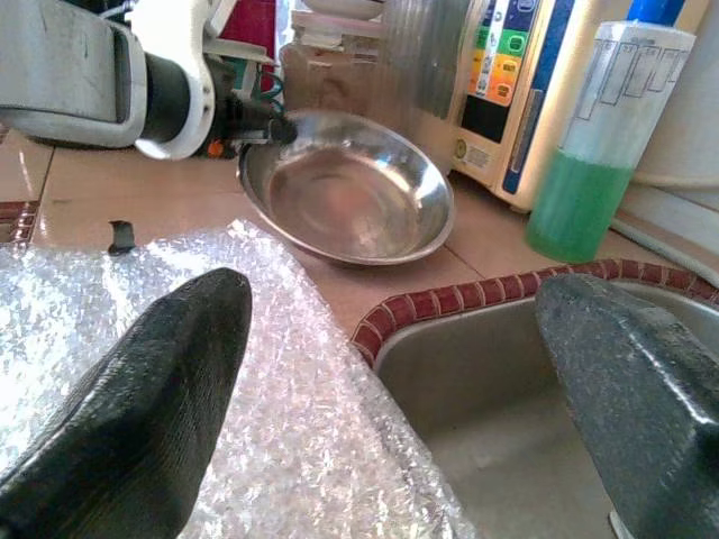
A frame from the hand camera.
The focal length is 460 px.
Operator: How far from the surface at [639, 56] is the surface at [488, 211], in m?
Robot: 0.179 m
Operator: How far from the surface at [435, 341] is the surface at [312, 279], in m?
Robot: 0.092 m
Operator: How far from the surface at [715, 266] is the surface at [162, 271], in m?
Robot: 0.449 m
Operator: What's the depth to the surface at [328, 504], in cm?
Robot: 14.5 cm
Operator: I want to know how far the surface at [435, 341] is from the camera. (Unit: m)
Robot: 0.303 m
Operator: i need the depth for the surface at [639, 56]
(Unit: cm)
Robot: 29.4 cm
